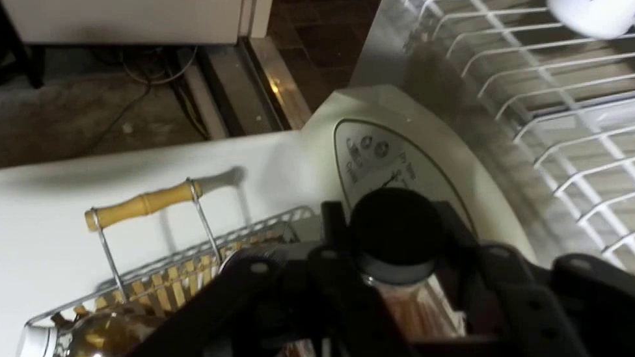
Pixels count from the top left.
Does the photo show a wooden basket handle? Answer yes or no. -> Yes.
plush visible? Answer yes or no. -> No.
